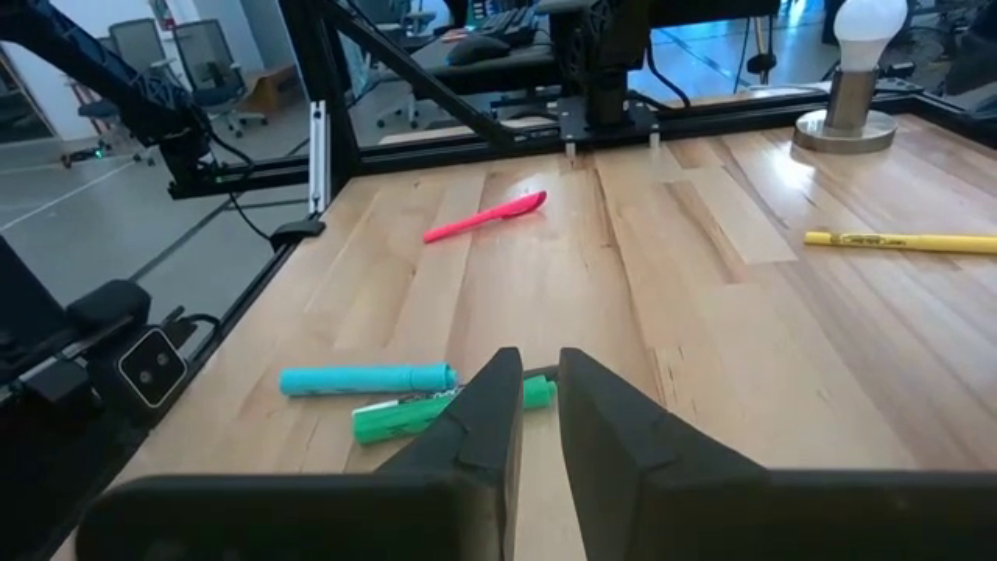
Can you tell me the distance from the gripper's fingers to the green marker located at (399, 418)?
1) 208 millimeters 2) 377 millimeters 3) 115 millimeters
1
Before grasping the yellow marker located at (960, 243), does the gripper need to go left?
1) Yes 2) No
2
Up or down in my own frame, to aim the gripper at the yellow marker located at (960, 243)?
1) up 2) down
2
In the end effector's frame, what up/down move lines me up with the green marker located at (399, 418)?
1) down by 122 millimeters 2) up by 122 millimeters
1
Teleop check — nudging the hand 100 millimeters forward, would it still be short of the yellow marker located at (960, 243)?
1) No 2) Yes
2
